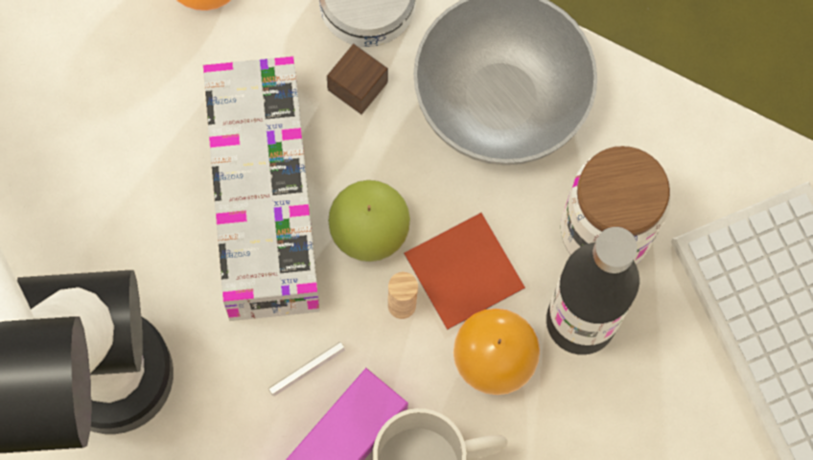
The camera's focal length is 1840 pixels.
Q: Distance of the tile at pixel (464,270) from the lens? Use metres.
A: 1.56
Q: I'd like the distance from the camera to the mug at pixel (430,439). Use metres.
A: 1.52
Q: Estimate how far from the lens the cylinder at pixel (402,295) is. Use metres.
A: 1.49
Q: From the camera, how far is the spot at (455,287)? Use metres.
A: 1.56
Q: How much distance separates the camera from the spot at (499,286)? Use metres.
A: 1.56
